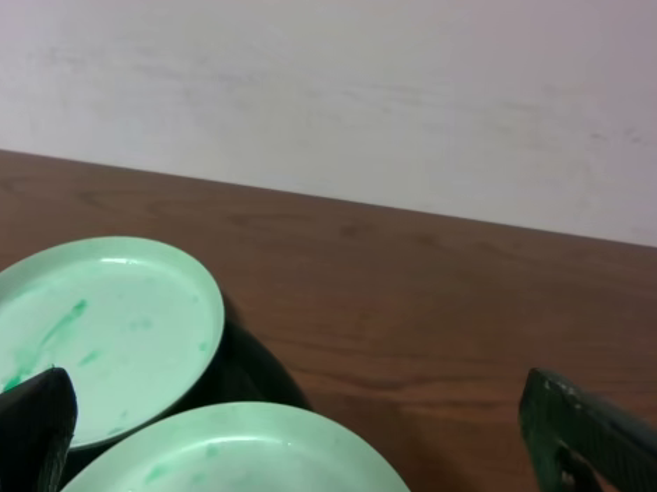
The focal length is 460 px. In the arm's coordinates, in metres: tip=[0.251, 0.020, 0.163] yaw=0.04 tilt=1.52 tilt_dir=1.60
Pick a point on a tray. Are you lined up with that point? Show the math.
Tray: pixel (259, 371)
Going straight down, the gripper lands: below the image
Gap right in the image ≈ -0.012 m
Gap up in the image ≈ 0.166 m
Image right, in the arm's axes = (cos(yaw), sin(yaw)) = (cos(0.04), sin(0.04)) = (0.999, 0.040)
Image up, in the arm's axes = (-sin(yaw), cos(yaw)) = (-0.040, 0.999)
Move = gap right × image right + gap up × image up = -0.012 × (0.999, 0.040) + 0.166 × (-0.040, 0.999) = (-0.019, 0.165) m
New position = tip + move = (0.251, 0.020) + (-0.019, 0.165) = (0.232, 0.185) m
Distance to move = √((-0.019)² + 0.165²) = 0.166 m
Lined up (within 0.02 m)? 0.166 ≥ 0.02, so no
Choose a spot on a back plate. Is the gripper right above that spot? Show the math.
Back plate: pixel (84, 336)
Going straight down, the gripper lands: below the image
Gap right in the image ≈ -0.137 m
Gap up in the image ≈ 0.183 m
Image right, in the arm's axes = (cos(yaw), sin(yaw)) = (cos(0.04), sin(0.04)) = (0.999, 0.040)
Image up, in the arm's axes = (-sin(yaw), cos(yaw)) = (-0.040, 0.999)
Move = gap right × image right + gap up × image up = -0.137 × (0.999, 0.040) + 0.183 × (-0.040, 0.999) = (-0.144, 0.177) m
New position = tip + move = (0.251, 0.020) + (-0.144, 0.177) = (0.107, 0.197) m
Distance to move = √((-0.144)² + 0.177²) = 0.228 m
Lined up (within 0.02 m)? 0.228 ≥ 0.02, so no
